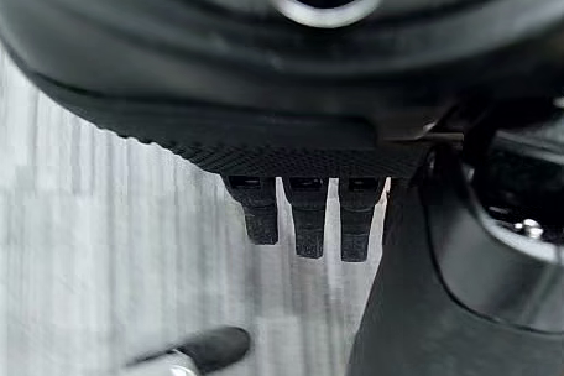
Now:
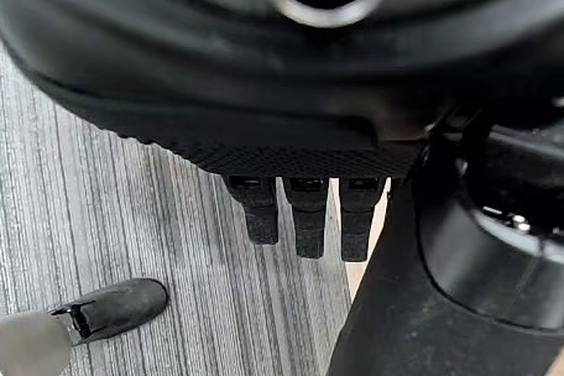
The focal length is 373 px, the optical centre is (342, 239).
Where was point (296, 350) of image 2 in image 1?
out of view
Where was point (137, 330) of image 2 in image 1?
[222, 372]
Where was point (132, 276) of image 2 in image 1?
[223, 323]
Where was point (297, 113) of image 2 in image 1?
on the gripper
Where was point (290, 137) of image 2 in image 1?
on the gripper
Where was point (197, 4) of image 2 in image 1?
on the gripper
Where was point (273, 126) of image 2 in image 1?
on the gripper
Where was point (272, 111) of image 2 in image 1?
on the gripper
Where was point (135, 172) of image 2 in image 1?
[234, 233]
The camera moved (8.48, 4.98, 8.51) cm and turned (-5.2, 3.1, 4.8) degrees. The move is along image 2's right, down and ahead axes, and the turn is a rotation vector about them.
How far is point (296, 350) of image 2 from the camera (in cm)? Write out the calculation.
In image 1: out of view, so can't triangulate
Estimated depth ≈ 65.1 cm
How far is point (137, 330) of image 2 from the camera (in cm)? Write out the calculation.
In image 1: (222, 372)
Lens distortion: small
With the camera's turn undone = (222, 372) rotated by (5.2, -3.1, -4.8) degrees = (213, 347)
Disparity in x = 213 - 137 = 76 px
Pixels from centre = 213 - 342 = -129 px
Depth = (focal length * move right - pixels from centre * move ahead) / disparity = (373 * 8.48 - (-129) * 8.51) / 76 = (3163.04 - (-1097.79)) / 76 = 4260.83 / 76 = 56.1 cm
